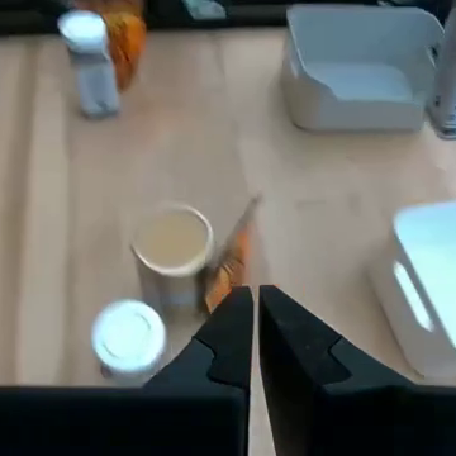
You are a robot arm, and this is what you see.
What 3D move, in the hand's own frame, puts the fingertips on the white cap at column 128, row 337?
6.5 centimeters left / 9.8 centimeters down / 12.2 centimeters forward

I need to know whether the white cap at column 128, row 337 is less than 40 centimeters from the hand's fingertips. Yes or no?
yes

